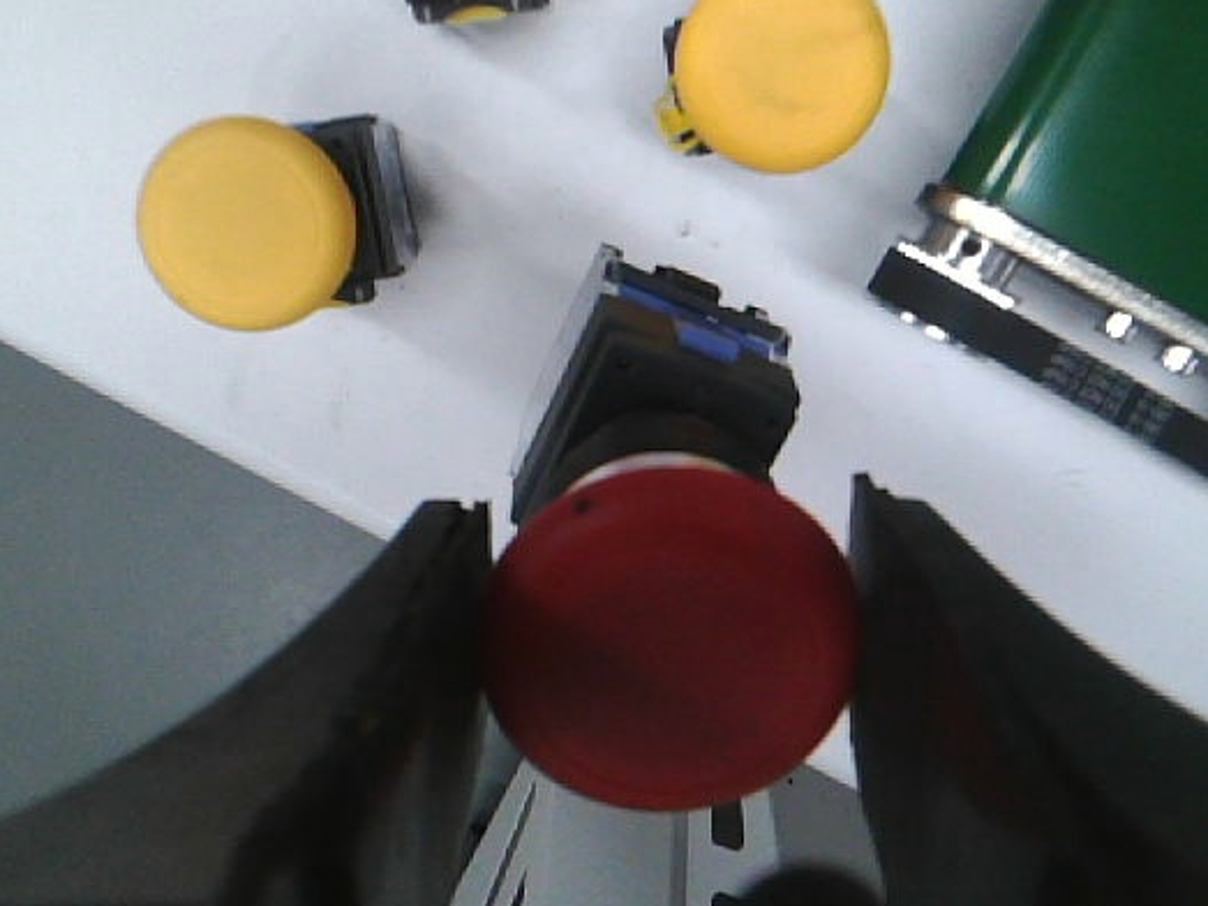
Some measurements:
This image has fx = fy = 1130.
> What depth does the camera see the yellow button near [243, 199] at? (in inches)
Roughly 8.0 inches from the viewpoint.
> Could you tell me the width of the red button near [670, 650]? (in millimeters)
Just about 37 millimeters.
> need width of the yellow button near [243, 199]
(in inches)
It measures about 1.5 inches.
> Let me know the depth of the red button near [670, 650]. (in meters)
About 0.112 meters from the camera.
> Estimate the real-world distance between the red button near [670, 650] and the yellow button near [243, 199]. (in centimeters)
Roughly 13.0 centimeters.
